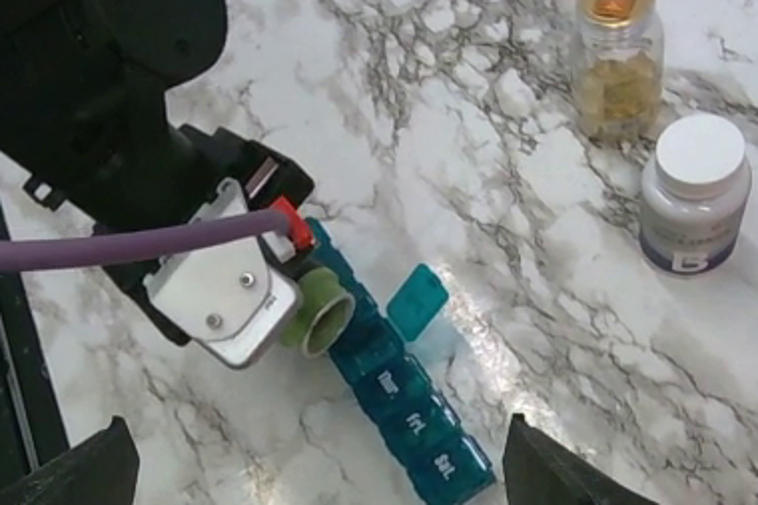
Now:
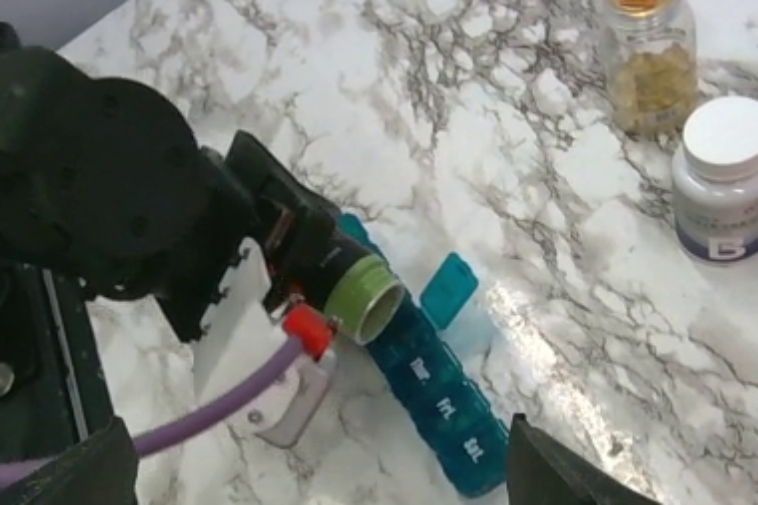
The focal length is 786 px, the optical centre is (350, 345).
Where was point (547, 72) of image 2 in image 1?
[510, 73]
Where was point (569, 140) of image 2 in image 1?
[533, 144]
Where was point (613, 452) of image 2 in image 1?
hidden
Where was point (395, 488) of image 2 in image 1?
[359, 496]
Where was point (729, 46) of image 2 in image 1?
[690, 55]
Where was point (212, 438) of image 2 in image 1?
[167, 442]
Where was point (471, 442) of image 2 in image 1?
[442, 458]
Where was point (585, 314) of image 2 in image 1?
[549, 322]
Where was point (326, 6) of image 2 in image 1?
out of view
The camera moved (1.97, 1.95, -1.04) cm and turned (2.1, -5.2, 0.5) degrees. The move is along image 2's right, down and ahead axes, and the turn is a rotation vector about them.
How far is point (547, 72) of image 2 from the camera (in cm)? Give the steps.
Same point in image 1: (510, 73)
Lens distortion: small
With the camera's turn undone = (510, 73) rotated by (-2.1, 5.2, -0.5) degrees = (581, 97)
Disparity in x = 581 - 547 = 34 px
Pixels from centre = 581 - 350 = 231 px
Depth = (focal length * move right - pixels from centre * move ahead) / disparity = (786 * 1.97 - 231 * (-1.04)) / 34 = (1548.42 - (-240.24)) / 34 = 1788.66 / 34 = 52.6 cm
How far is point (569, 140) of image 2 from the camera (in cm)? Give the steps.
Same point in image 1: (533, 144)
Lens distortion: small
With the camera's turn undone = (533, 144) rotated by (-2.1, 5.2, -0.5) degrees = (606, 168)
Disparity in x = 606 - 569 = 37 px
Pixels from centre = 606 - 350 = 256 px
Depth = (focal length * move right - pixels from centre * move ahead) / disparity = (786 * 1.97 - 256 * (-1.04)) / 37 = (1548.42 - (-266.24)) / 37 = 1814.66 / 37 = 49.0 cm
